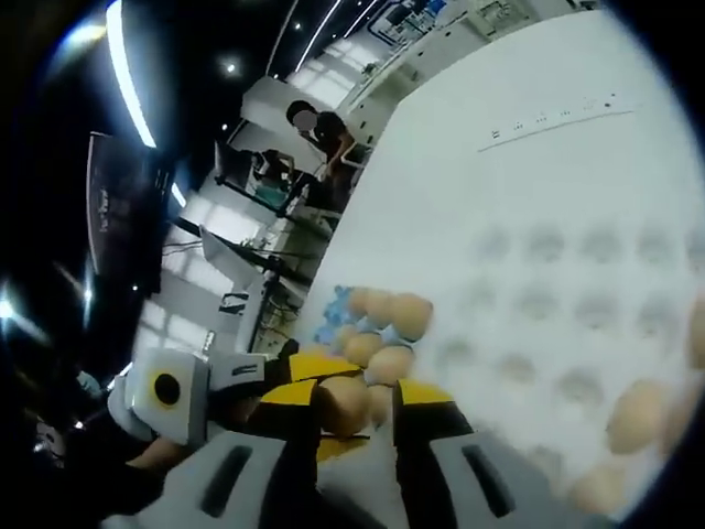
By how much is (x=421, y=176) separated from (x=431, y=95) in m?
0.44

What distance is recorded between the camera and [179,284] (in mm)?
3278

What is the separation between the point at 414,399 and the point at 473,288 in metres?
0.13

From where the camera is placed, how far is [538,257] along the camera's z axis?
141 mm

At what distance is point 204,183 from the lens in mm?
3459

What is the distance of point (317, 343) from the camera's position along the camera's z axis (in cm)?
37.6

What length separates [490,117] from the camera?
288 millimetres

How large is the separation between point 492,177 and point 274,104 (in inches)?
180.33

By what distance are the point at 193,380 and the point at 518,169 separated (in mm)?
396

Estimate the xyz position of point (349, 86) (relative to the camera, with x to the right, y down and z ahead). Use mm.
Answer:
(-161, -4158, 3961)

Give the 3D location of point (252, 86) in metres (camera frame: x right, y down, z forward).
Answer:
(-1.993, -3.564, 3.034)

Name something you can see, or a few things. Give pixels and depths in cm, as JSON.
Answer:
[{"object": "white egg tray", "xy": [552, 287], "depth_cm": 12.3}]

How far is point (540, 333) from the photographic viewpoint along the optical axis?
0.390 ft

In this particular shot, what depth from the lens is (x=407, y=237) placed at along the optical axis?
0.36m

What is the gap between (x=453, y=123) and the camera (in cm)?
38.3

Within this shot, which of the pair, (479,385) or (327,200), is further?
(327,200)

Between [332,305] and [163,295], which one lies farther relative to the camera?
[163,295]

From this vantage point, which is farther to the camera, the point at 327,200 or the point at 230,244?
the point at 327,200
